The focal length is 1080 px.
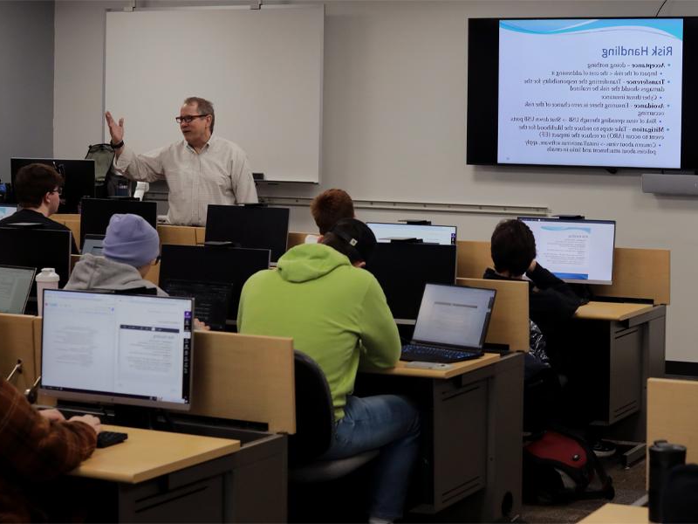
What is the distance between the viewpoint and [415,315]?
15.1 feet

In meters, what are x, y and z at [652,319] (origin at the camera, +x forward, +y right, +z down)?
(5.45, 1.53, 0.29)

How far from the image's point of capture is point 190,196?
21.4 ft

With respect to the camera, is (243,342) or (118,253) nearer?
(243,342)

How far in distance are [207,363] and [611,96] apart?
4677mm

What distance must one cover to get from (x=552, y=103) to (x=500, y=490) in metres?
3.64

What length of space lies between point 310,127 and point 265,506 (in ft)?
16.4

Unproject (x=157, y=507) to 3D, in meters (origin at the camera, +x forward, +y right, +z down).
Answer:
(2.62, -0.46, 0.59)

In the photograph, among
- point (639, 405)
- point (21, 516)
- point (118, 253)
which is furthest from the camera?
point (639, 405)

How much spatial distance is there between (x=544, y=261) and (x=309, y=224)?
2586 mm

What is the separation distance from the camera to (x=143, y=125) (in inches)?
323

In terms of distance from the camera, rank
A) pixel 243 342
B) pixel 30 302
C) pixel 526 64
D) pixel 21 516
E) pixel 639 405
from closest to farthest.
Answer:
pixel 21 516 → pixel 243 342 → pixel 30 302 → pixel 639 405 → pixel 526 64

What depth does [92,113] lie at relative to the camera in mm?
8579

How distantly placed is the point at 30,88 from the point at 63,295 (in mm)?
5751

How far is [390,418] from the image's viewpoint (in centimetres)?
367

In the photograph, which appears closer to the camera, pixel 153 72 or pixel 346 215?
pixel 346 215

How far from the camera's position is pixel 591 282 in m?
5.68

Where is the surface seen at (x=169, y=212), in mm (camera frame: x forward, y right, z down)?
(6700, -1108, -305)

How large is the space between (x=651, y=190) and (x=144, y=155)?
10.5 feet

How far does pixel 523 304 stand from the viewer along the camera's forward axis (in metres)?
4.18

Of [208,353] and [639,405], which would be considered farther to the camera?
[639,405]

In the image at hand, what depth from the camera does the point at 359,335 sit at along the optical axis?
3553 mm

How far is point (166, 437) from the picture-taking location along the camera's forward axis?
2.86m
